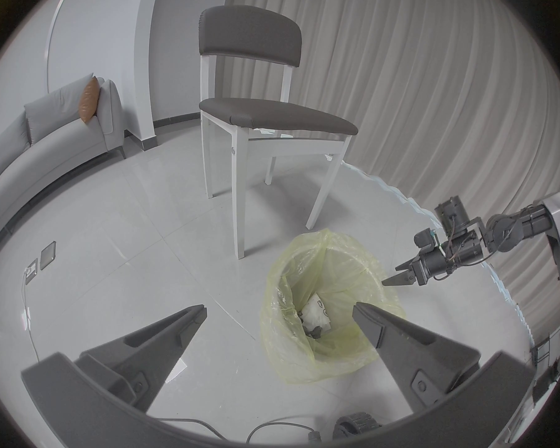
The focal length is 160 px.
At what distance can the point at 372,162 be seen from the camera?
1.238m

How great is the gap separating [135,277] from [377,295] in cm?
69.2

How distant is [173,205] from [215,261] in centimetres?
38.0

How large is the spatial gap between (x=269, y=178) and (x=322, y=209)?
13.18 inches

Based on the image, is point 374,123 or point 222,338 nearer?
point 222,338

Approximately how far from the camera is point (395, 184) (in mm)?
1226

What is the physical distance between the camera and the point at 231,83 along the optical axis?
1614mm

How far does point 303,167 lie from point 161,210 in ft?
3.175

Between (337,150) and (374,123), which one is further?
(374,123)

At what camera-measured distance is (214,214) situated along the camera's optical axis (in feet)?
2.179

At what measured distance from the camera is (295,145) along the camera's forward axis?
35.4cm

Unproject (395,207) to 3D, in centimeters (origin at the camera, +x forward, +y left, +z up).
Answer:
(104.3, -85.5, 12.3)

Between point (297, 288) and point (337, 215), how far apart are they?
0.579 m

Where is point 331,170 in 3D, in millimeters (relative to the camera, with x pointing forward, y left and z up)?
(508, -173, 178)

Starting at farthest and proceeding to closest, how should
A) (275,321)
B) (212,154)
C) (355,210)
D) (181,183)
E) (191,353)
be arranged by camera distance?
(212,154) > (355,210) > (181,183) > (191,353) > (275,321)

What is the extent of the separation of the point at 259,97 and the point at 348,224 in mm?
1715

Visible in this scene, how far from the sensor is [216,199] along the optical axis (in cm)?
73.7

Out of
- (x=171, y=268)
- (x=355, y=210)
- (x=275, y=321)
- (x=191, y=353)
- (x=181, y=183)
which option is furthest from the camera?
(x=355, y=210)

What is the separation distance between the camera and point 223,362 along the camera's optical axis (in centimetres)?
31.4

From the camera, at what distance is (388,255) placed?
689mm

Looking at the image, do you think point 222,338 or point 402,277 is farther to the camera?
point 222,338

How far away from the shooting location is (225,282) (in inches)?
18.67

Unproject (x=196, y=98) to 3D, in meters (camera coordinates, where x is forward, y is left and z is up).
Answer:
(1.676, 1.108, 1.705)
